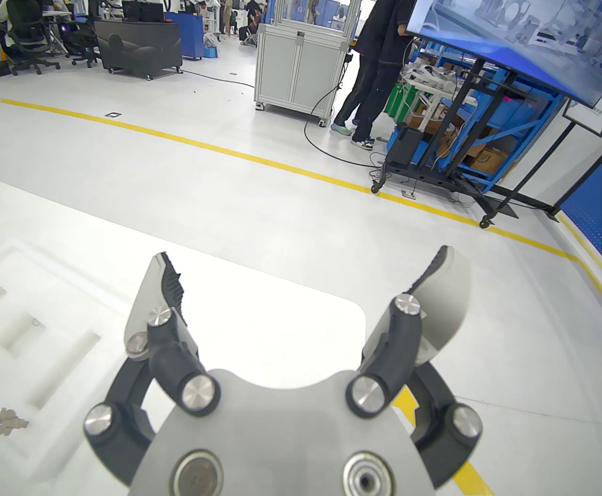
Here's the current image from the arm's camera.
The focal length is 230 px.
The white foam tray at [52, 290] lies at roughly 1.0 ft from the camera.
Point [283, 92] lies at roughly 8.6 ft from the camera.
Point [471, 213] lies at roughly 6.3 ft from the camera.
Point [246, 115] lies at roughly 8.3 ft from the camera.
